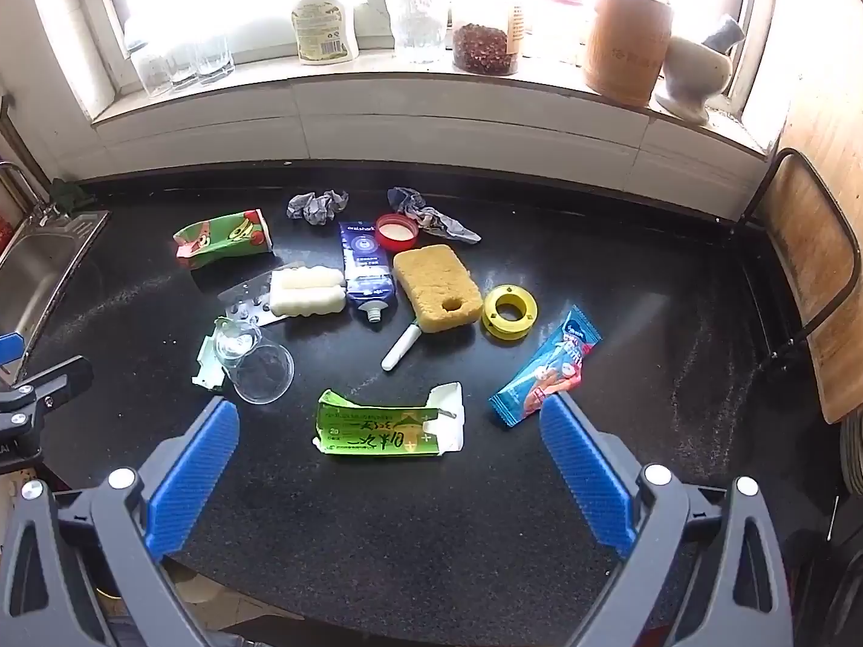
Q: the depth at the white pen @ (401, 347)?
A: The z-distance from the camera to the white pen @ (401, 347) is 34.6 centimetres.
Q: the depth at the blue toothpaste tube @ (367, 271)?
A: The z-distance from the camera to the blue toothpaste tube @ (367, 271) is 39.1 centimetres.
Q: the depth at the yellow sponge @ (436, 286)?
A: The z-distance from the camera to the yellow sponge @ (436, 286) is 35.2 centimetres.
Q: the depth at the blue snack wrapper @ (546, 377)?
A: The z-distance from the camera to the blue snack wrapper @ (546, 377) is 30.0 centimetres.
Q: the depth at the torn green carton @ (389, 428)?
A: The z-distance from the camera to the torn green carton @ (389, 428) is 29.6 centimetres.
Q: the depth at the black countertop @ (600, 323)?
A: The z-distance from the camera to the black countertop @ (600, 323) is 35.2 centimetres.
